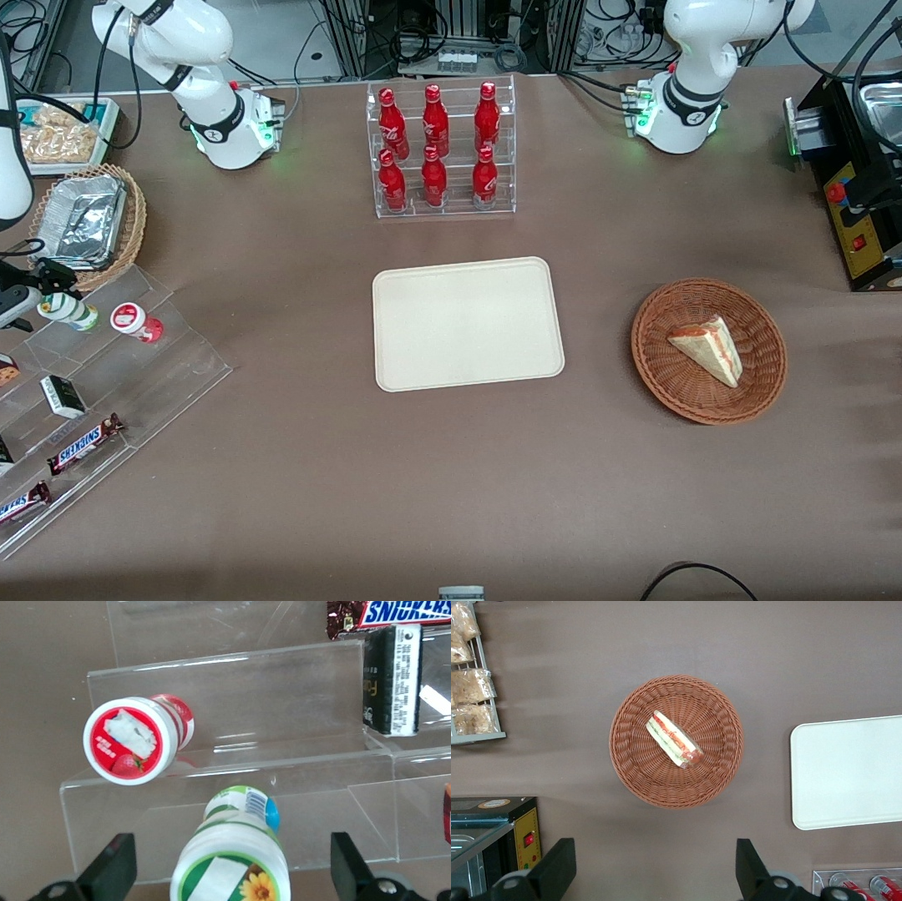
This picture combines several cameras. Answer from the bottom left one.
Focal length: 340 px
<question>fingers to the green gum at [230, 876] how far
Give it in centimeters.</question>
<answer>approx 1.7 centimeters</answer>
